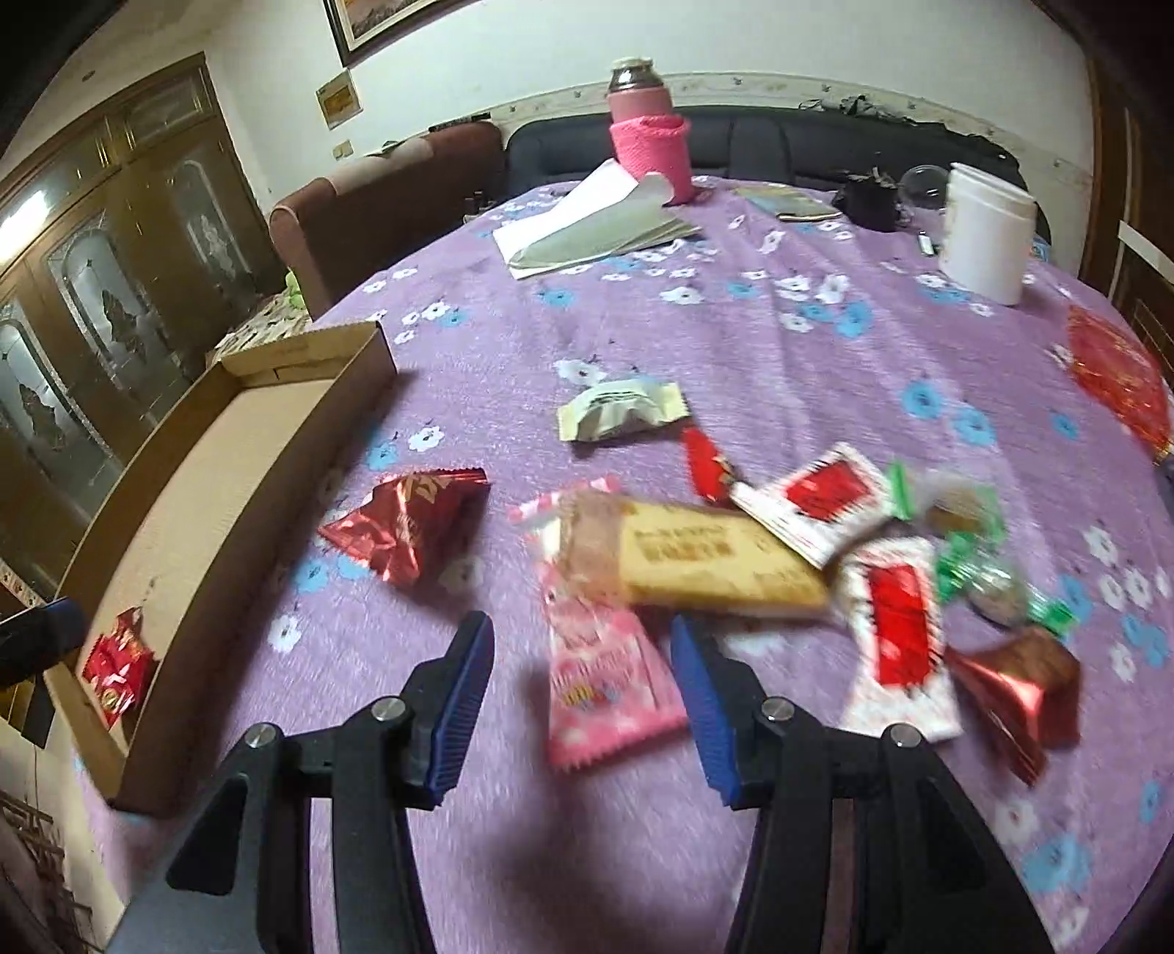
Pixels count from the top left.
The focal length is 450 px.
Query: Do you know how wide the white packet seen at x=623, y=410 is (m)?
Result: 0.024 metres
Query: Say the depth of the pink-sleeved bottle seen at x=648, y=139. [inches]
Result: 13.8 inches
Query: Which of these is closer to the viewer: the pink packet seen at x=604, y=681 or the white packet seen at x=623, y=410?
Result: the pink packet
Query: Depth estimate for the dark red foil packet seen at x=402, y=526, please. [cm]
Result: 14.3 centimetres
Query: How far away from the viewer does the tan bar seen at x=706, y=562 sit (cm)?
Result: 12.7 centimetres
